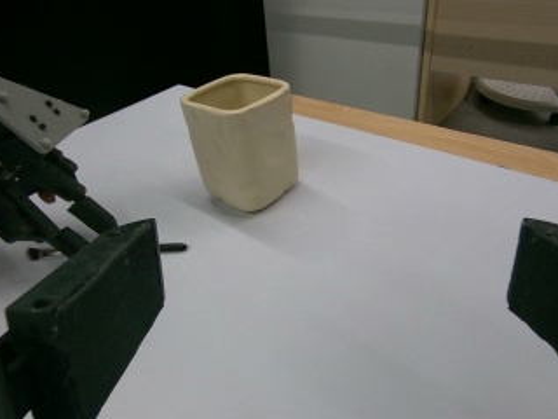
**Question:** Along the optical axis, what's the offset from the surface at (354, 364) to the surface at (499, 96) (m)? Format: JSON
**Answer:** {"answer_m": 1.443}

